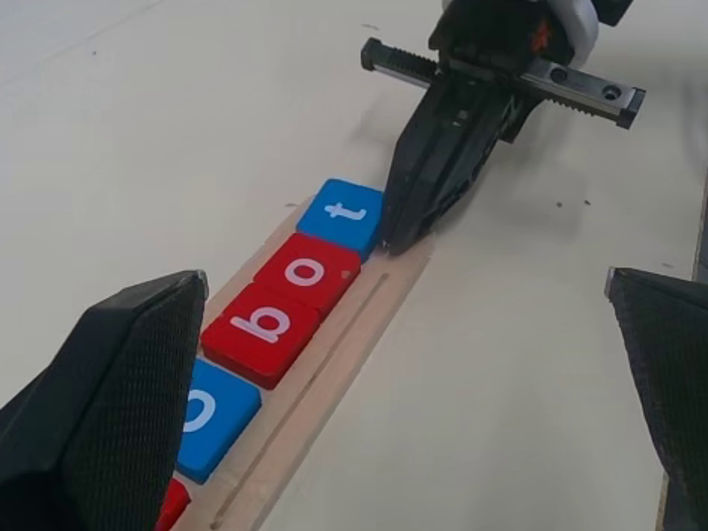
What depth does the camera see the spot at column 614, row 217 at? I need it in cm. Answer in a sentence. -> Relative to the camera, the spot at column 614, row 217 sits at a depth of 26 cm.
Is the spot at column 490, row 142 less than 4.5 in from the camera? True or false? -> false
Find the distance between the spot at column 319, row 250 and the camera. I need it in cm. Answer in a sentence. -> The depth of the spot at column 319, row 250 is 22 cm.
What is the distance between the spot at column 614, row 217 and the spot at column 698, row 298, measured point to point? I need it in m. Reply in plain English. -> Straight-line distance, the spot at column 614, row 217 to the spot at column 698, row 298: 0.19 m.
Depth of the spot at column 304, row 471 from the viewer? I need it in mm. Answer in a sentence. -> The spot at column 304, row 471 is at a depth of 179 mm.
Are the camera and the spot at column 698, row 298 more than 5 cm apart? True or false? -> true
